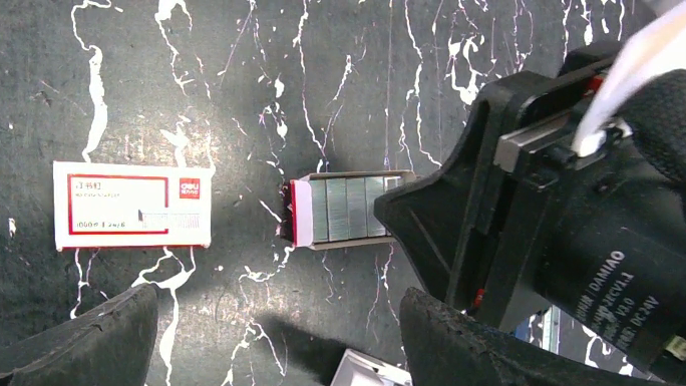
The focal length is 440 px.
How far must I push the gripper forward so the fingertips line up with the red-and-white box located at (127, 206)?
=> Approximately 0.057m
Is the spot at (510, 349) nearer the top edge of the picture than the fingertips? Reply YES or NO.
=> NO
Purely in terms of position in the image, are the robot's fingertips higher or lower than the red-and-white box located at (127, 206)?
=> Lower
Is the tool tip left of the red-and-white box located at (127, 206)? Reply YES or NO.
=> NO
